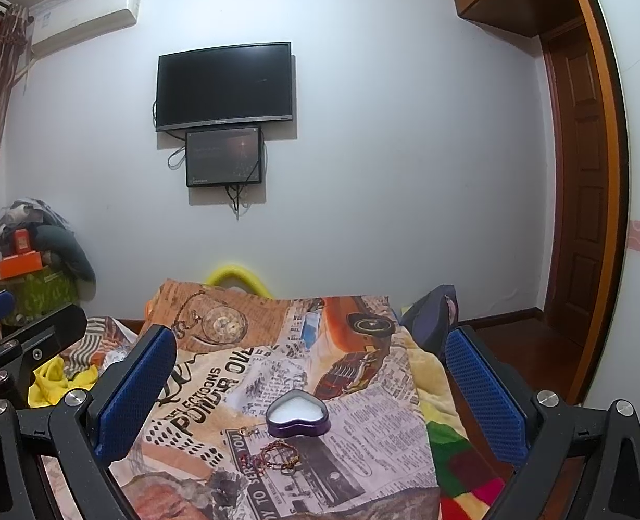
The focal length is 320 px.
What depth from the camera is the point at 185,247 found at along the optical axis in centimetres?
164.4

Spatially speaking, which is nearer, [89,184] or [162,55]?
[162,55]

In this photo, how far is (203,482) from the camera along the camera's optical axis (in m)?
0.315

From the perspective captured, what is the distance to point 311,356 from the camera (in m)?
0.781

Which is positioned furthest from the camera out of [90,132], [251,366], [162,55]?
[90,132]

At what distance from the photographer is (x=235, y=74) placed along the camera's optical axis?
1396mm

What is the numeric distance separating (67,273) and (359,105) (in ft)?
6.365

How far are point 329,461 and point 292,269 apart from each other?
1363mm

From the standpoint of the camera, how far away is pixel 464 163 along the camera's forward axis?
1.684m

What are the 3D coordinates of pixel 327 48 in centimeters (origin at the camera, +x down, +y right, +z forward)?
(-113.9, 4.9, 146.9)

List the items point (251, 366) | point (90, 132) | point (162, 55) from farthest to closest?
point (90, 132) → point (162, 55) → point (251, 366)

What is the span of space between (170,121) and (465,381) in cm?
172.0

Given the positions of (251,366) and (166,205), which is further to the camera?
(166,205)

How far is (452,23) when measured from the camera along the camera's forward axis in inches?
58.02

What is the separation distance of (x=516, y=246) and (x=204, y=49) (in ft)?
7.298

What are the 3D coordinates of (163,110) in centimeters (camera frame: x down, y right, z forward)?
(-77.0, -80.9, 139.3)

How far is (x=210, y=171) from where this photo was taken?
1.496 metres

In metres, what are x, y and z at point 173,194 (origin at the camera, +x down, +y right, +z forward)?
(-0.343, -0.788, 1.574)

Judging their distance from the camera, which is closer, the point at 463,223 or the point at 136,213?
the point at 136,213

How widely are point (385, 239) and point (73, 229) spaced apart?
1.878 m

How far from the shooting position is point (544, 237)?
1.845 metres

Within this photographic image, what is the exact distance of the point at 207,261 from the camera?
1674 millimetres

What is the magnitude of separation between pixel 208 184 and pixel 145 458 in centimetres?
139.7
